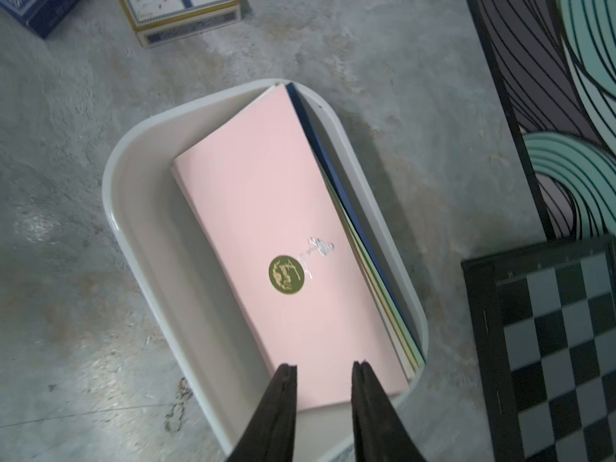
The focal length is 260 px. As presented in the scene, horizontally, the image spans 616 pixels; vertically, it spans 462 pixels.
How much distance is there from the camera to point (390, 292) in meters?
0.173

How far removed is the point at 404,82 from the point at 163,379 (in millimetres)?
348

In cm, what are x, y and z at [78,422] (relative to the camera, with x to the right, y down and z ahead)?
(-17.4, 13.5, 20.6)

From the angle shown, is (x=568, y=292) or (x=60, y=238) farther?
(x=568, y=292)

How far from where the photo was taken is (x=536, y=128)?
30.2 cm

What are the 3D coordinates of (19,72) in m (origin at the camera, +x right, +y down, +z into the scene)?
(-0.213, -0.109, 0.200)

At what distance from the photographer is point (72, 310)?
0.206 m

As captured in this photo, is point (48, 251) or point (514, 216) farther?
point (514, 216)

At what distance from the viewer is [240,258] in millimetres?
201

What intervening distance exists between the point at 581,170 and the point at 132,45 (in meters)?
0.474

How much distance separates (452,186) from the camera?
0.284 m

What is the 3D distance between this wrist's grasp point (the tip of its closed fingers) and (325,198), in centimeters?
10.1

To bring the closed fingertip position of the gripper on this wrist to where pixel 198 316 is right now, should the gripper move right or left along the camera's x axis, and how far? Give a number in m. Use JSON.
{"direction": "left", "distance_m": 0.084}

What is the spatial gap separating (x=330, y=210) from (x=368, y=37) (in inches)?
7.99

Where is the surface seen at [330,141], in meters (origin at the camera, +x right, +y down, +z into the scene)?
(0.017, -0.060, 0.185)

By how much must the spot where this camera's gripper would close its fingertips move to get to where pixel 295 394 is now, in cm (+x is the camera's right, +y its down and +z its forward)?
(-0.9, -0.1, -1.3)

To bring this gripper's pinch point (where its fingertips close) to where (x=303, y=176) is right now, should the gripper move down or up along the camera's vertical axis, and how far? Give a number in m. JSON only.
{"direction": "up", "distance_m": 0.083}

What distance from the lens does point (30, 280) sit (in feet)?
0.657

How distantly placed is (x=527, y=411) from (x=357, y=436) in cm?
28.5

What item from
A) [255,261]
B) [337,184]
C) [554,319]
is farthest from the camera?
[554,319]

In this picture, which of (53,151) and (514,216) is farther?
(514,216)

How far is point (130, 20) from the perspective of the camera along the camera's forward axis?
0.207 metres

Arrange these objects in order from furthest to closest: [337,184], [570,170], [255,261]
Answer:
[570,170]
[255,261]
[337,184]

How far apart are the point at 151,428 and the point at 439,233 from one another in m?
0.315

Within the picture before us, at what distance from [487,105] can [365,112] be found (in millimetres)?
162

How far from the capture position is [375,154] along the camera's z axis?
263 mm

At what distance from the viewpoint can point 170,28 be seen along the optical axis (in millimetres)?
218
